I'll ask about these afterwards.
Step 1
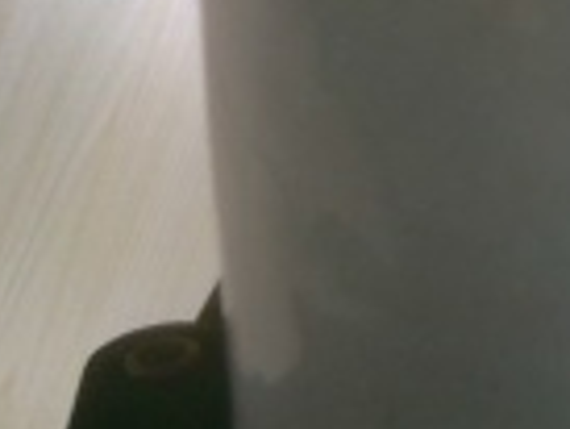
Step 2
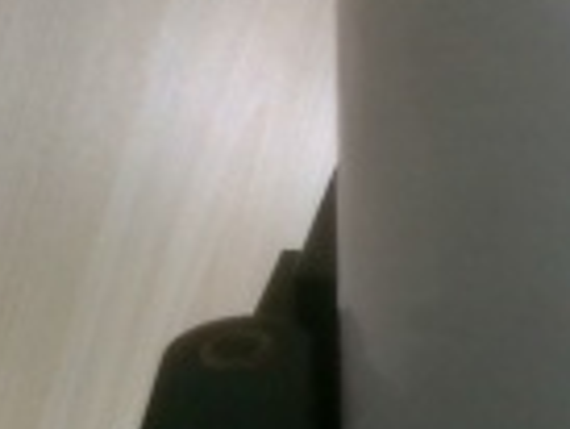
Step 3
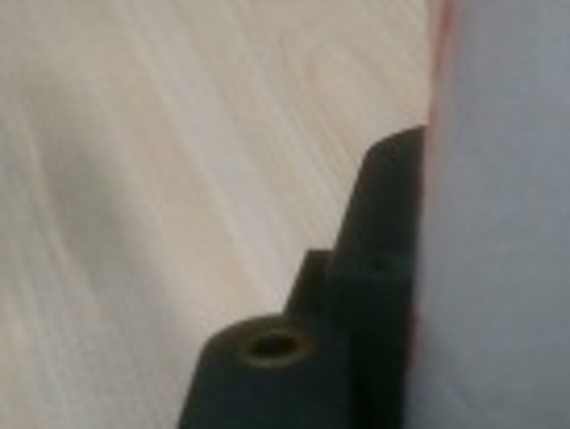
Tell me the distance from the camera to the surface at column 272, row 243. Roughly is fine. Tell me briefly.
I'd estimate 24cm.
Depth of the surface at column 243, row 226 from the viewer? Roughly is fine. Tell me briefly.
Somewhere near 24cm.
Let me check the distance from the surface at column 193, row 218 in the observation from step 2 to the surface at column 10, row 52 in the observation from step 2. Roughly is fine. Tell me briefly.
They're about 10cm apart.
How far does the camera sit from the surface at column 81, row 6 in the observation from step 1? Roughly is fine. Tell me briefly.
Estimated at 27cm.
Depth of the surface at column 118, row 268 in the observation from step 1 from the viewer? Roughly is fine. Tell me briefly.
Somewhere near 36cm.
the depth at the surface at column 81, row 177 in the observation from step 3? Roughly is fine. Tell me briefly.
Around 24cm.
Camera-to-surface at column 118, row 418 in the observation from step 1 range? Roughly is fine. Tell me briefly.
About 7cm.
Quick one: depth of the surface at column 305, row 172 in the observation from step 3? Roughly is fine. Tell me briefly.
26cm or so.
